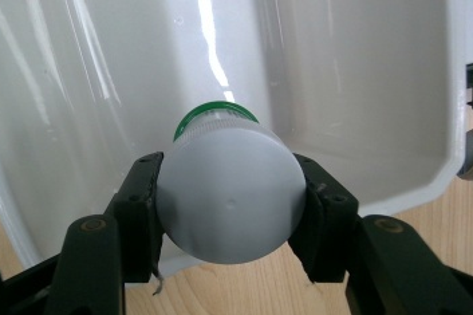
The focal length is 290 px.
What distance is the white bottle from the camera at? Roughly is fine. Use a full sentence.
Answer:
In this image, the depth of the white bottle is roughly 81 mm.
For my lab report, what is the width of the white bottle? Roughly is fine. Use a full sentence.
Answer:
Width-wise, the white bottle comes in at 42 mm.
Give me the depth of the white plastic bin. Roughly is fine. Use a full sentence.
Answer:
Measured from the camera, the white plastic bin is 212 mm away.
